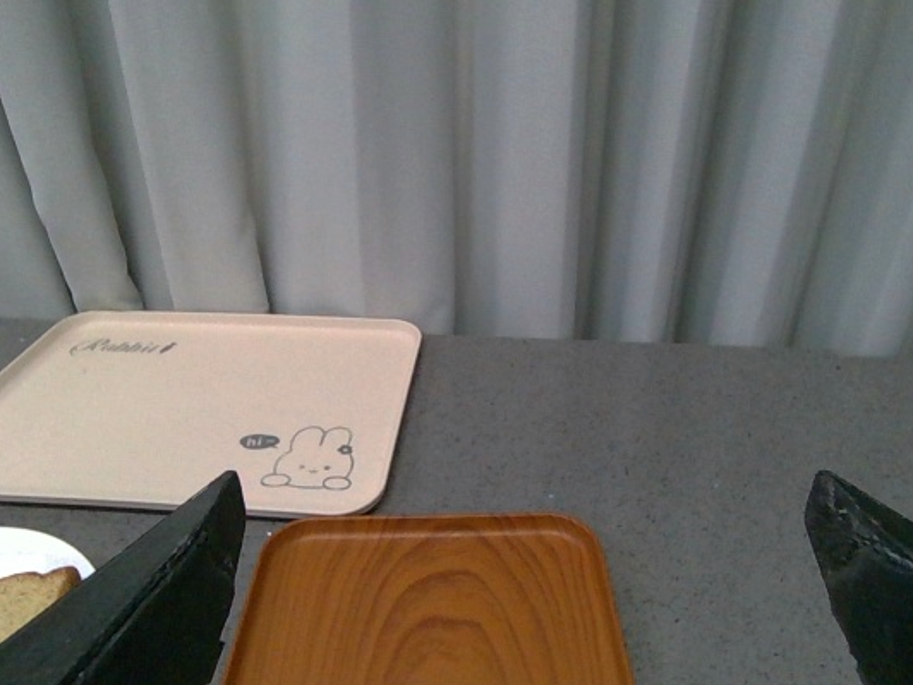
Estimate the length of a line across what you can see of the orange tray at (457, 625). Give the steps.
Real size ≈ 21.9 cm
Edge pixels: (241, 626), (618, 626)
Size in pixels = 618 - 241 = 377 px
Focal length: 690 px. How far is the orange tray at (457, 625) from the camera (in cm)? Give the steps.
Depth = focal length * real size / size in pixels = 690 * 21.9 / 377 = 40.1 cm
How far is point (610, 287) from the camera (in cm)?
68.3
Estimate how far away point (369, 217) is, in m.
0.621
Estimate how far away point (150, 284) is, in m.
0.695
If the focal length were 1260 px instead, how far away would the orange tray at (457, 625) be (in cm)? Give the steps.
Depth = focal length * real size / size in pixels = 1260 * 21.9 / 377 = 73.2 cm
